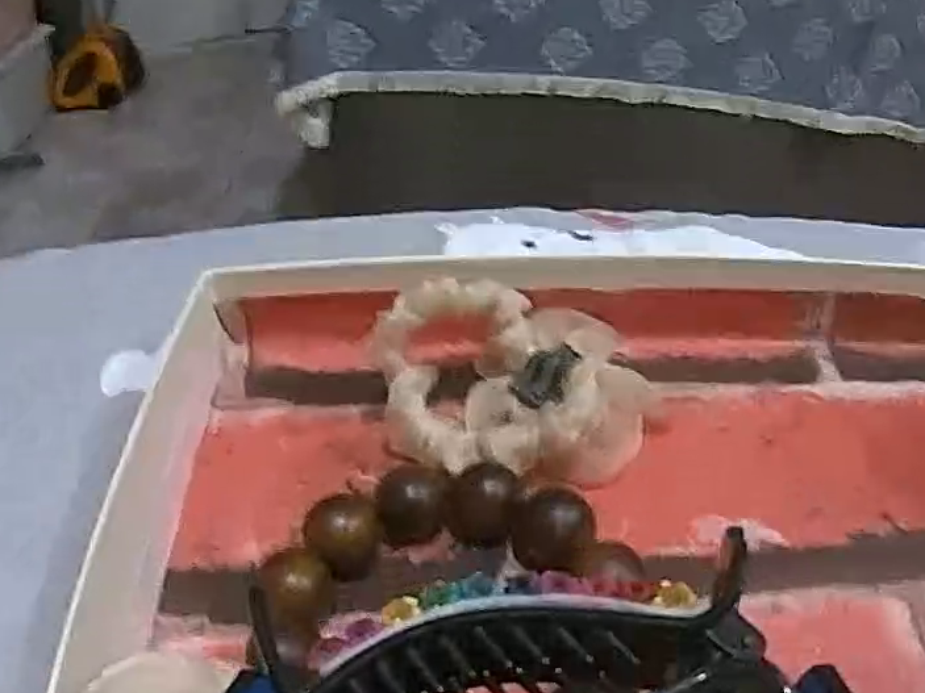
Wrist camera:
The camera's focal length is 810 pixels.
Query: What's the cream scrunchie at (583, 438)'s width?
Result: 7.9 cm
